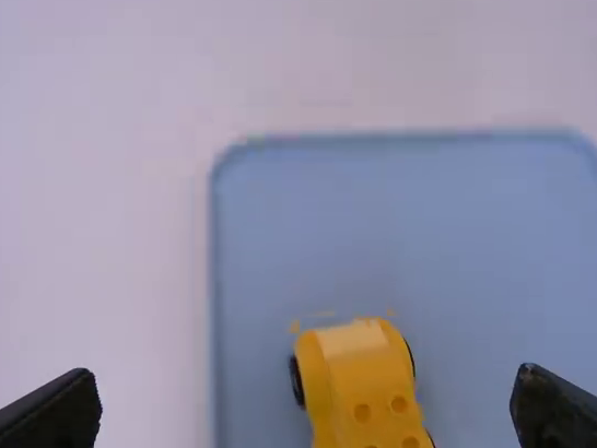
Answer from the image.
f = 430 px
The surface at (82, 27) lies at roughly 307 millimeters from the camera.
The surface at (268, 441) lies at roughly 221 millimeters from the camera.
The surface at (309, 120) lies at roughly 292 millimeters from the camera.
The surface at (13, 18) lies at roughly 306 millimeters from the camera.
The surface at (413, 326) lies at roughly 247 millimeters from the camera.
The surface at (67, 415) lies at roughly 82 millimeters from the camera.
